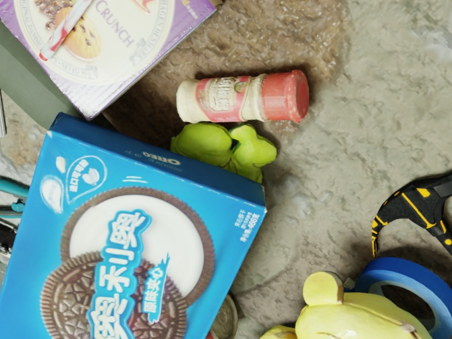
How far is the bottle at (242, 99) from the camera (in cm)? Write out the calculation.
Opposite edges: (175, 96), (309, 96)
Real size ≈ 11.3 cm
Size in pixels = 309 - 175 = 134 px
Focal length ≈ 620 px
Distance from the camera = focal length · real size / size in pixels = 620 · 11.3 / 134 = 52.3 cm
